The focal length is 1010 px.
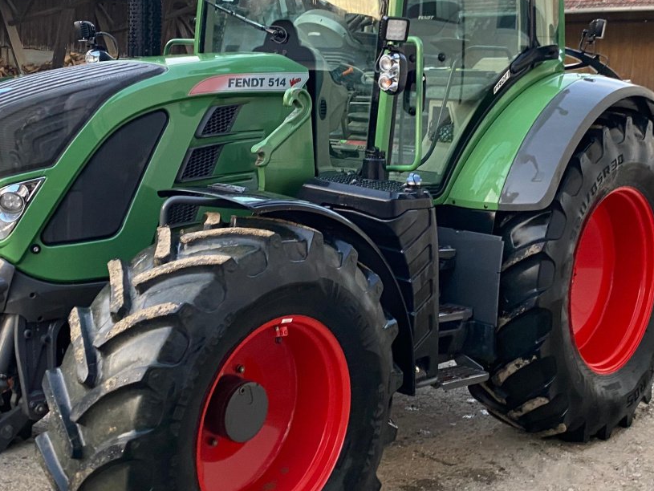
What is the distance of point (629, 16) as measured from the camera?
63.3 feet

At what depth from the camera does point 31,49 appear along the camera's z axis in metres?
22.0

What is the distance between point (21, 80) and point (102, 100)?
375mm

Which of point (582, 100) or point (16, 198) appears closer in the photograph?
point (16, 198)

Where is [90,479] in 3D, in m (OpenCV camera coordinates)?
(-0.59, 0.58, 2.55)

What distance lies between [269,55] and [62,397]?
155 cm

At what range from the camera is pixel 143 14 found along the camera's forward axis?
4220mm

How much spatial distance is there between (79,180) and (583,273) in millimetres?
2427

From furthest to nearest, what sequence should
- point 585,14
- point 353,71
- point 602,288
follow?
point 585,14
point 602,288
point 353,71

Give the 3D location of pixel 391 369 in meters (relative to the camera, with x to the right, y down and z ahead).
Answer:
(0.20, 0.38, 3.15)

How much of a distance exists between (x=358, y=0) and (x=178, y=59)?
0.73m

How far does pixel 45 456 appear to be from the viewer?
2.62 metres

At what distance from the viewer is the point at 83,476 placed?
2554 millimetres

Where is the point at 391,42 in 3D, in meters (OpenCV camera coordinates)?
(0.23, -0.71, 3.53)

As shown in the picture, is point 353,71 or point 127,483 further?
point 353,71

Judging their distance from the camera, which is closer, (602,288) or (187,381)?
(187,381)

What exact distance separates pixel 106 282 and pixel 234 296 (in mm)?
672

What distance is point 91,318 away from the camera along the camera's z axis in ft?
8.98

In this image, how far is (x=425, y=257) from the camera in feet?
11.5

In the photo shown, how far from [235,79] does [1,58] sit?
19350 mm

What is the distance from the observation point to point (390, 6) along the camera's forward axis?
3.65 metres

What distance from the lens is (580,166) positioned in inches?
157

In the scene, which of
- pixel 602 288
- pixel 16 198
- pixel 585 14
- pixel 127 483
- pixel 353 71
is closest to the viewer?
pixel 127 483
